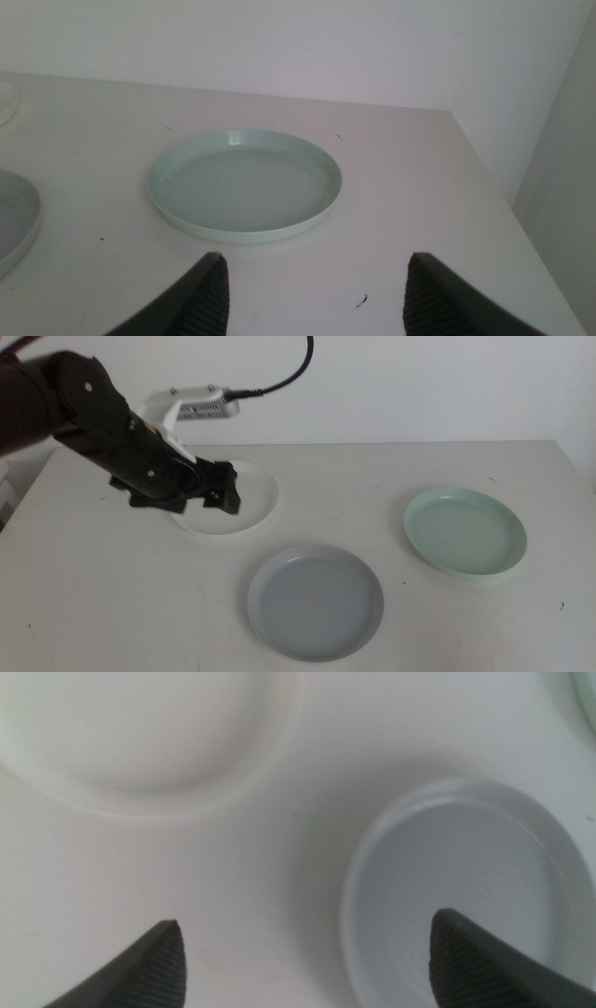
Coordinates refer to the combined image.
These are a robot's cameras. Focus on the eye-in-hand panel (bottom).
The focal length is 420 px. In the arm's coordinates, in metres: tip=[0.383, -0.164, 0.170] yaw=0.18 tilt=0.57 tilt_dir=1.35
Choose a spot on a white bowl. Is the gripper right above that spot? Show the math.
White bowl: pixel (140, 736)
Spot straight below the gripper: (256, 923)
Error right in the image: about -0.064 m
Error up in the image: about 0.108 m
Image right, in the arm's axes = (cos(yaw), sin(yaw)) = (cos(0.18), sin(0.18)) = (0.984, 0.179)
Image up, in the arm's axes = (-sin(yaw), cos(yaw)) = (-0.179, 0.984)
Move = error right * image right + error up * image up = -0.064 * (0.984, 0.179) + 0.108 * (-0.179, 0.984) = (-0.082, 0.095) m
Target = tip + move = (0.383, -0.164) + (-0.082, 0.095) = (0.301, -0.069) m
Distance to move = sqrt((-0.082)^2 + 0.095^2) = 0.125 m
Lined up (within 0.02 m)? 0.125 >= 0.02, so no
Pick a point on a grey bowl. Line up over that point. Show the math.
Grey bowl: pixel (466, 886)
Spot straight below the gripper: (256, 923)
Error right in the image: about 0.138 m
Error up in the image: about 0.016 m
Image right, in the arm's axes = (cos(yaw), sin(yaw)) = (cos(0.18), sin(0.18)) = (0.984, 0.179)
Image up, in the arm's axes = (-sin(yaw), cos(yaw)) = (-0.179, 0.984)
Move = error right * image right + error up * image up = 0.138 * (0.984, 0.179) + 0.016 * (-0.179, 0.984) = (0.133, 0.040) m
Target = tip + move = (0.383, -0.164) + (0.133, 0.040) = (0.516, -0.124) m
Distance to move = sqrt(0.133^2 + 0.040^2) = 0.139 m
Lined up to begin with (within 0.02 m)? 0.139 >= 0.02, so no
